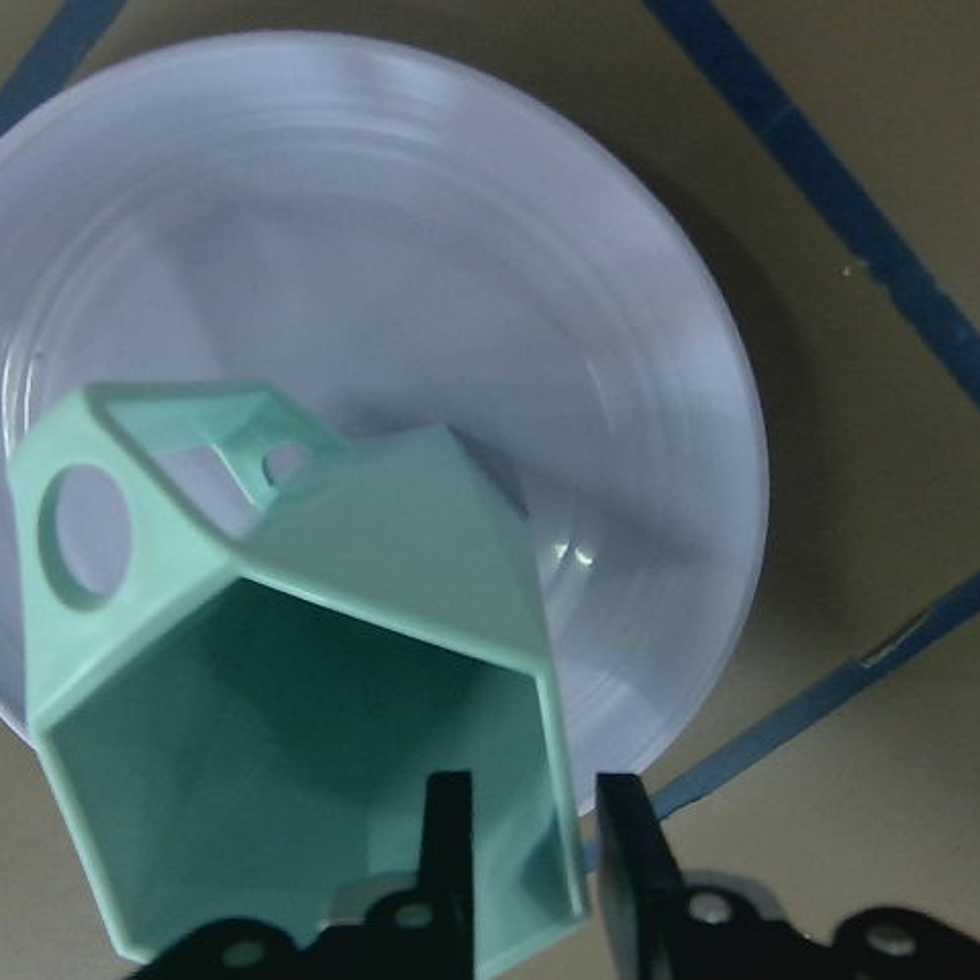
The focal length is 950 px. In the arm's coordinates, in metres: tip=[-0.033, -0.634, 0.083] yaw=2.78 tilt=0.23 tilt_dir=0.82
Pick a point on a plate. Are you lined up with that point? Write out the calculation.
Plate: pixel (356, 223)
Going straight down, the gripper lands at: (532, 833)
Offset right in the image ≈ -0.040 m
Offset up in the image ≈ 0.097 m
Image right, in the arm's axes = (cos(yaw), sin(yaw)) = (cos(2.78), sin(2.78)) = (-0.935, 0.354)
Image up, in the arm's axes = (-sin(yaw), cos(yaw)) = (-0.354, -0.935)
Move = offset right * image right + offset up * image up = -0.040 * (-0.935, 0.354) + 0.097 * (-0.354, -0.935) = (0.003, -0.105) m
Target = tip + move = (-0.033, -0.634) + (0.003, -0.105) = (-0.030, -0.739) m
Length of the move = sqrt(0.003^2 + (-0.105)^2) = 0.105 m
Lined up (within 0.02 m)? 0.105 >= 0.02, so no
